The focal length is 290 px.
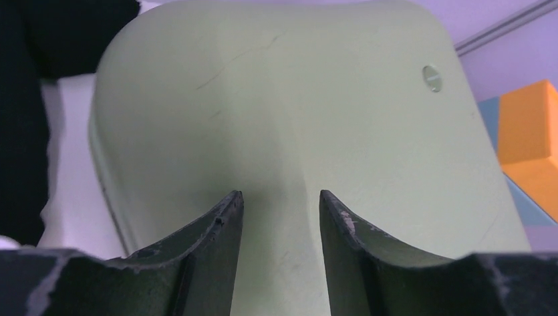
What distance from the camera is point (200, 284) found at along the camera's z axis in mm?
72

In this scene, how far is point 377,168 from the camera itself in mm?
205

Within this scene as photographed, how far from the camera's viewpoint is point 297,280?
0.163 metres

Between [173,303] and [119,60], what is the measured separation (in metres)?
0.162

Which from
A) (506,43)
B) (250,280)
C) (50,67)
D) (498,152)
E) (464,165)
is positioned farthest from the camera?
(506,43)

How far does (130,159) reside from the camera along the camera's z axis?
17.1 cm

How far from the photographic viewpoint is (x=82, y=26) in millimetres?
308

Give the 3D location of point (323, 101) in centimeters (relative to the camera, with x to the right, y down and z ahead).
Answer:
(3.0, -3.9, 19.7)

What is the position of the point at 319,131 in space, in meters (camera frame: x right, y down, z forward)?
(0.027, -0.017, 0.191)

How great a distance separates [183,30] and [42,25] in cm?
20.6

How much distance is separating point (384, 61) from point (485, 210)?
170 millimetres

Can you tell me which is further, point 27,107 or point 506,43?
point 506,43

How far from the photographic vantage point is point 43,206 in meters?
0.278

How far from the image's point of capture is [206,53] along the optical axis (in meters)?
0.173

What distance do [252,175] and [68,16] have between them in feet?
0.922

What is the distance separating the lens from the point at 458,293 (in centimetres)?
3.6

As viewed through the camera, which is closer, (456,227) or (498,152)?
(456,227)

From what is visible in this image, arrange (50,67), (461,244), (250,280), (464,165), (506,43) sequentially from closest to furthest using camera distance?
(250,280) < (461,244) < (464,165) < (50,67) < (506,43)

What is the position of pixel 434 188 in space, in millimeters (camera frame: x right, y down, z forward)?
(128, 25, 234)

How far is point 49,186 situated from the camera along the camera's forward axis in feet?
0.966

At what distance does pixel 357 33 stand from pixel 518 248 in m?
0.273

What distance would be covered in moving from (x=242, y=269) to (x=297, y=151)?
76 millimetres
